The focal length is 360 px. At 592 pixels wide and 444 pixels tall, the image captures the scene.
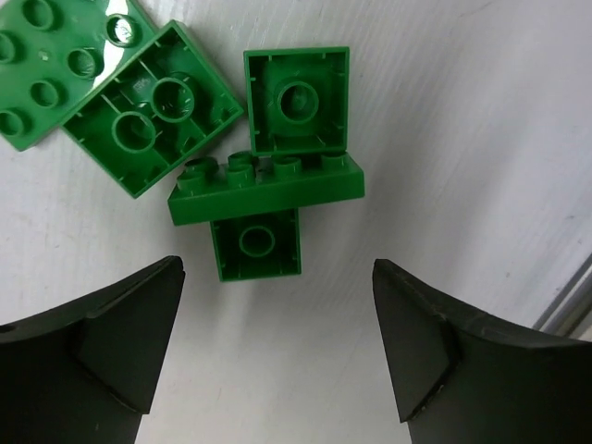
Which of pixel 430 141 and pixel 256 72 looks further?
pixel 430 141

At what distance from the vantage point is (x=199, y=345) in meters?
0.181

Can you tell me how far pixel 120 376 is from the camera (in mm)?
97

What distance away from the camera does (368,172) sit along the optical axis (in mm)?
149

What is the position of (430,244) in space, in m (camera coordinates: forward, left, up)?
(0.168, -0.066, -0.009)

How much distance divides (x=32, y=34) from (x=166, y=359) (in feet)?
0.481

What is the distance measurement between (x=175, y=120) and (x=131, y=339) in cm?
6.6

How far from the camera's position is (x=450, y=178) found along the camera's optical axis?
154 mm

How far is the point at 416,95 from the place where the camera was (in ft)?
0.449

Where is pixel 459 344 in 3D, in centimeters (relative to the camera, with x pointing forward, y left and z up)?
(7.5, -3.5, -2.5)

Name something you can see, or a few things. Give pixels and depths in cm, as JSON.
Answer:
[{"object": "table", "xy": [462, 139], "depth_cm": 14.7}]

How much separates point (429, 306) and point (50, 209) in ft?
0.466

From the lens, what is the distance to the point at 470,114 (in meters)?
0.142

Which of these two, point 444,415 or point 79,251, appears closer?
point 444,415

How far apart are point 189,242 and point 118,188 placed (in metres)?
0.035

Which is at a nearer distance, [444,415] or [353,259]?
[444,415]

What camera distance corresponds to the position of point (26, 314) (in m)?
0.163

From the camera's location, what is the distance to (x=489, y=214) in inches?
6.45
